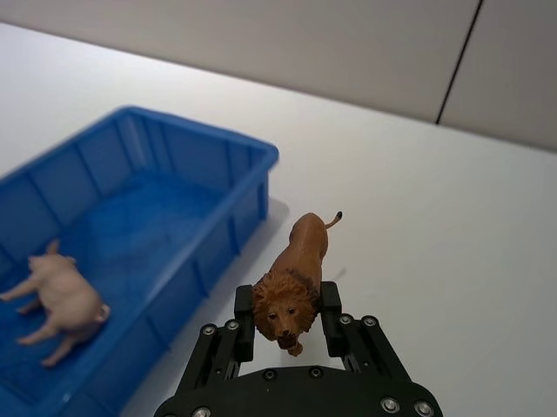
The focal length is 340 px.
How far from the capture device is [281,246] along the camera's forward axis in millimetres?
308

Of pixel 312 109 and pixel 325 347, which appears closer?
pixel 325 347

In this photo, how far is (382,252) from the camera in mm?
303

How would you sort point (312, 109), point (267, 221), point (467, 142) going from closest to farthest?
point (267, 221) < point (467, 142) < point (312, 109)

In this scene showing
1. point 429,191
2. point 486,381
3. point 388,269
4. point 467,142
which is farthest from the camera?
point 467,142

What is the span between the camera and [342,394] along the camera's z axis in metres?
0.102

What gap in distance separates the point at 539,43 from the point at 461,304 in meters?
0.295

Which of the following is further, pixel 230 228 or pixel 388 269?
pixel 388 269

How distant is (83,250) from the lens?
0.986 ft

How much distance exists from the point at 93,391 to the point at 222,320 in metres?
0.096

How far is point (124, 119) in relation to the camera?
340 millimetres

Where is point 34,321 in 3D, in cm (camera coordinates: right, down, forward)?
(-18.2, 8.5, 25.5)

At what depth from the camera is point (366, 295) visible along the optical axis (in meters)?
0.272

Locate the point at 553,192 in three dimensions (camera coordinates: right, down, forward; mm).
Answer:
(291, -18, 357)

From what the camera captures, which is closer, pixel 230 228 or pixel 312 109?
pixel 230 228

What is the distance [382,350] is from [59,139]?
0.468 m

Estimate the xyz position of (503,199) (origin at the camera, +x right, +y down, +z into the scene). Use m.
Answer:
(0.234, -0.010, 0.351)

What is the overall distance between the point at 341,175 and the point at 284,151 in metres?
0.078

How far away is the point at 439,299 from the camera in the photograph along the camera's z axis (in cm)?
26.9

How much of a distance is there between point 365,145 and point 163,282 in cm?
30.8

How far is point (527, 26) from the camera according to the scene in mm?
353

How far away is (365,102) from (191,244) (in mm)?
371

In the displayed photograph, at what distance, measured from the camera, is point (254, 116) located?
47.1cm
